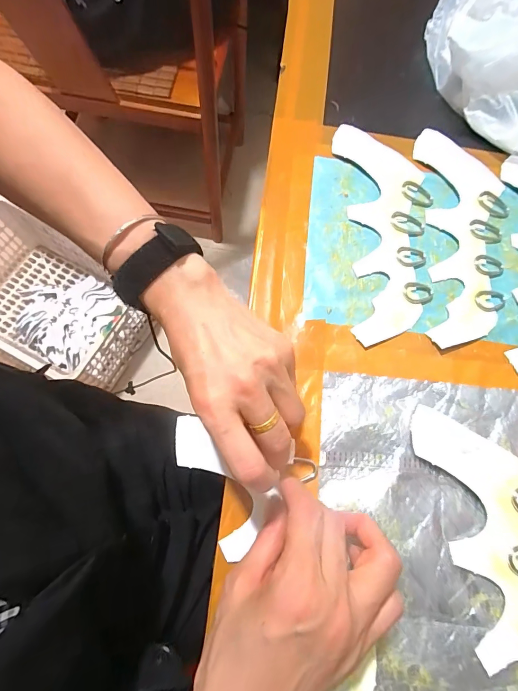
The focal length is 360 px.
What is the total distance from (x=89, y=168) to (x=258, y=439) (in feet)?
0.67

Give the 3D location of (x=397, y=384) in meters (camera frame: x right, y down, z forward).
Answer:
(0.112, 0.031, 0.292)

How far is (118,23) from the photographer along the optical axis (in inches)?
26.81

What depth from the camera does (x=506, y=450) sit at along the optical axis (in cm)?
27.5

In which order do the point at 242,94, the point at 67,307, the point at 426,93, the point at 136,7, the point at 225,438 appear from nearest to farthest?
the point at 225,438, the point at 426,93, the point at 136,7, the point at 67,307, the point at 242,94

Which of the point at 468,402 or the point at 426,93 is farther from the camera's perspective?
the point at 426,93

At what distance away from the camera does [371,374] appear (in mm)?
293

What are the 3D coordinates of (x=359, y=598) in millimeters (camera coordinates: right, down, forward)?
(54, 135, 193)

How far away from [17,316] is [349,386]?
100.0 cm

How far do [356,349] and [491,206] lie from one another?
0.20 metres

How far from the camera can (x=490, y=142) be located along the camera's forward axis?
36.9cm

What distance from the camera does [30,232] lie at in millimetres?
1003

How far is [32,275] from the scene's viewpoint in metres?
1.02

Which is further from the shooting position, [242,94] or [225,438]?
[242,94]

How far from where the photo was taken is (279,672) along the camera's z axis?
171 mm

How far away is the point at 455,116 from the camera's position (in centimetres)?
38.9

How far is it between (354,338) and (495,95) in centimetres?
28.6

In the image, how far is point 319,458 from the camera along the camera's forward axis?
27.1 centimetres

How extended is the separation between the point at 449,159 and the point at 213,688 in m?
0.45

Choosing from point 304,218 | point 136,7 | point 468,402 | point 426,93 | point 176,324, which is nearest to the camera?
point 176,324

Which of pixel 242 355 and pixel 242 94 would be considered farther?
pixel 242 94

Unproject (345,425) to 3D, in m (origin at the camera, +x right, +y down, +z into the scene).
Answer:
(0.067, 0.062, 0.280)

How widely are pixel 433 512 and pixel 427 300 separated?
17.1 cm
